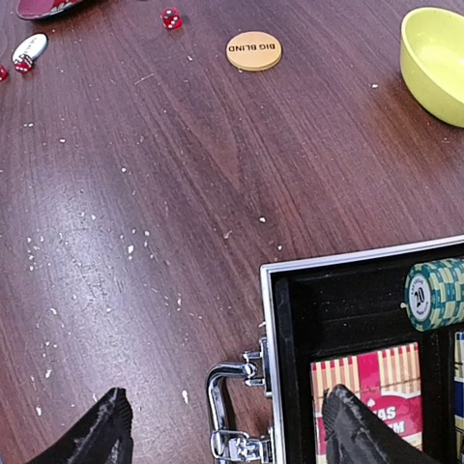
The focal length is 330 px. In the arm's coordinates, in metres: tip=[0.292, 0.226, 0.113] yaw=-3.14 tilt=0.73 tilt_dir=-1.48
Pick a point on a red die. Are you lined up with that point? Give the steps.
Red die: pixel (171, 16)
Going straight down, the gripper lands at: (239, 375)
Offset right in the picture ≈ -0.055 m
Offset up in the picture ≈ 0.301 m
Picture right, in the arm's axes = (cos(yaw), sin(yaw)) = (cos(-3.14), sin(-3.14)) = (-1.000, -0.002)
Picture up, in the arm's axes = (-sin(yaw), cos(yaw)) = (0.002, -1.000)
Move = offset right * picture right + offset up * picture up = -0.055 * (-1.000, -0.002) + 0.301 * (0.002, -1.000) = (0.056, -0.301) m
Target = tip + move = (0.292, 0.226) + (0.056, -0.301) = (0.348, -0.075) m
Distance to move = sqrt(0.056^2 + (-0.301)^2) = 0.306 m
Lined up (within 0.02 m)? 0.306 >= 0.02, so no
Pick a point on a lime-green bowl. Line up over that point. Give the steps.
Lime-green bowl: pixel (461, 74)
Going straight down, the gripper lands at: (239, 375)
Offset right in the picture ≈ 0.208 m
Offset up in the picture ≈ 0.219 m
Picture right, in the arm's axes = (cos(yaw), sin(yaw)) = (cos(-3.14), sin(-3.14)) = (-1.000, -0.002)
Picture up, in the arm's axes = (-sin(yaw), cos(yaw)) = (0.002, -1.000)
Move = offset right * picture right + offset up * picture up = 0.208 * (-1.000, -0.002) + 0.219 * (0.002, -1.000) = (-0.208, -0.219) m
Target = tip + move = (0.292, 0.226) + (-0.208, -0.219) = (0.084, 0.007) m
Distance to move = sqrt((-0.208)^2 + (-0.219)^2) = 0.302 m
Lined up before the move (within 0.02 m)? 0.302 >= 0.02, so no
